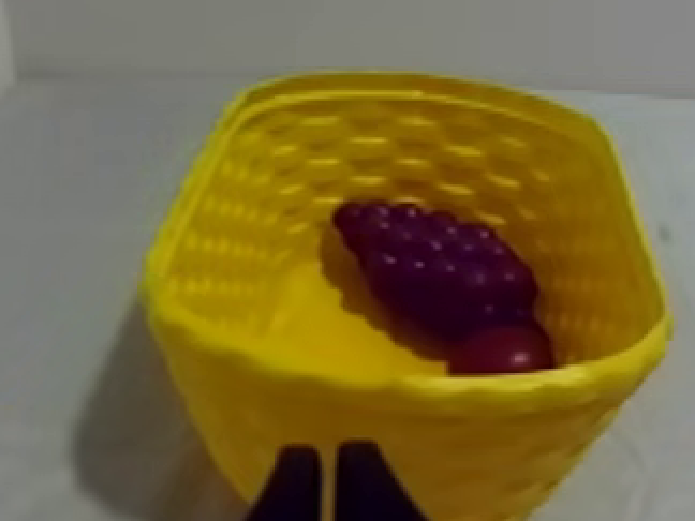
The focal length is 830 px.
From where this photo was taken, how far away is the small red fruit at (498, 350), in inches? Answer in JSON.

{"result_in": 13.6}

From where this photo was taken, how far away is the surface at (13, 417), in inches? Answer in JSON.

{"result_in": 14.7}

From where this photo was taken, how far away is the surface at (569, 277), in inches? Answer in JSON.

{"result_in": 14.8}

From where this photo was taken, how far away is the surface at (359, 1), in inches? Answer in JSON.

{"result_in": 25.0}

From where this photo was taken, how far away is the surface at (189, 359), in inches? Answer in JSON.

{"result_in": 10.1}

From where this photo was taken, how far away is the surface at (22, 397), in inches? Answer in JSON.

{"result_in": 15.1}

